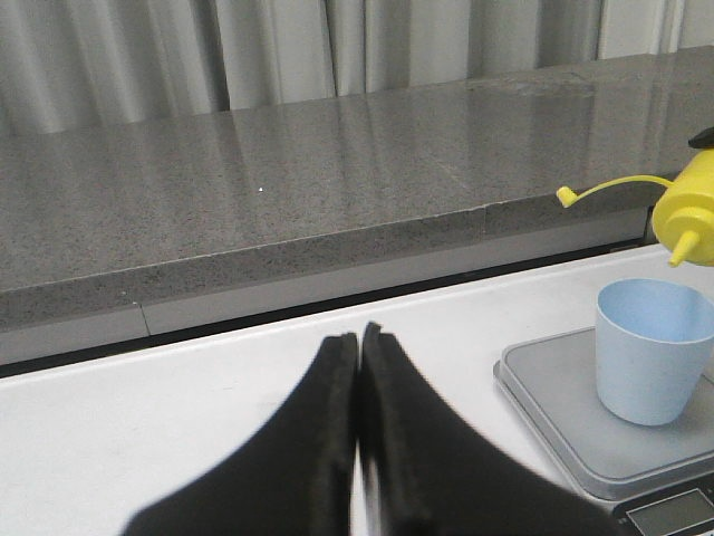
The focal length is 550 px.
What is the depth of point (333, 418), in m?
0.084
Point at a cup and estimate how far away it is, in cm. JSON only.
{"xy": [653, 324], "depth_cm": 40.0}
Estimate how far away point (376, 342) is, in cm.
11.6
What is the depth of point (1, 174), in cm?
83.9
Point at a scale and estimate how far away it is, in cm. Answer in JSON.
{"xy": [650, 474], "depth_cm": 35.6}
